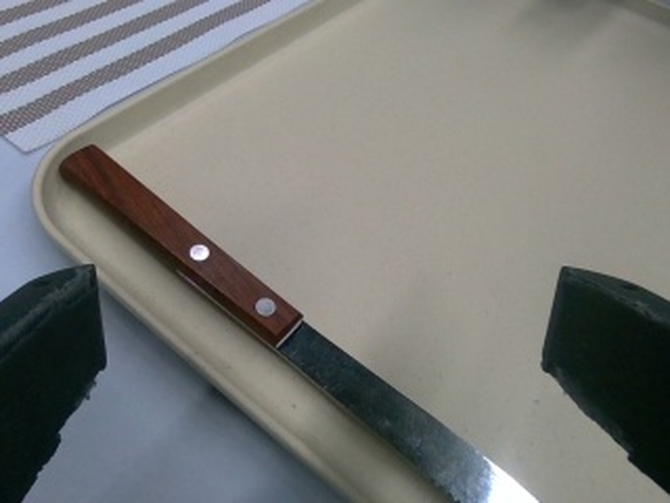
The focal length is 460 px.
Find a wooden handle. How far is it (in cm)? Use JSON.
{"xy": [189, 250], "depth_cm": 14.2}
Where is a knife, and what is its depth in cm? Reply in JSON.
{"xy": [447, 462], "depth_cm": 12.1}
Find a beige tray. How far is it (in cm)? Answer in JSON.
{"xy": [421, 149], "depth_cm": 20.2}
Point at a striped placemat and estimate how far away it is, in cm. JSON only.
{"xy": [36, 61], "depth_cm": 20.5}
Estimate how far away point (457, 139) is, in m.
0.210
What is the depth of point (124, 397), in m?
0.128
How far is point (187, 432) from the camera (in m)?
0.125
